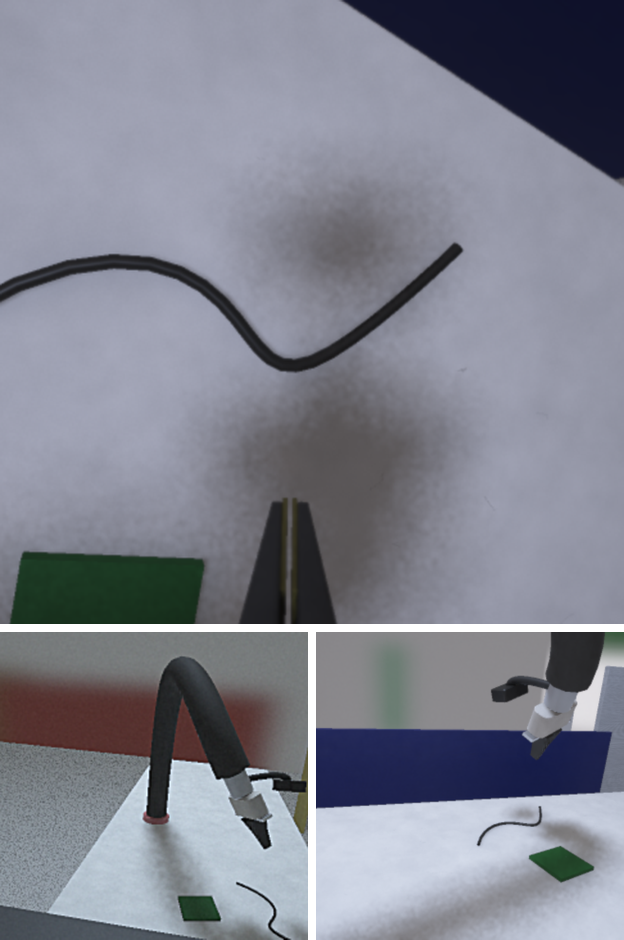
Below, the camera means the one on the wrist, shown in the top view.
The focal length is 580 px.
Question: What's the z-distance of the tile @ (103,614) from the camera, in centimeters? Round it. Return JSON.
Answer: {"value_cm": 25}

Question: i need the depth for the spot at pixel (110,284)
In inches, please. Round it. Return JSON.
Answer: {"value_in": 10}

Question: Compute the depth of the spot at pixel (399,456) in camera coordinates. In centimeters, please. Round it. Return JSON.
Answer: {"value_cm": 30}

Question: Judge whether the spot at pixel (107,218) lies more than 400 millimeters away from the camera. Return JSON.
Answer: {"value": false}

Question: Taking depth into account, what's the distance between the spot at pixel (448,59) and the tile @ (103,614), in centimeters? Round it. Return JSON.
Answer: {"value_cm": 89}

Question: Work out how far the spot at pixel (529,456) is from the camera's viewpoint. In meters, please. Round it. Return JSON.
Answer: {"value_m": 0.33}

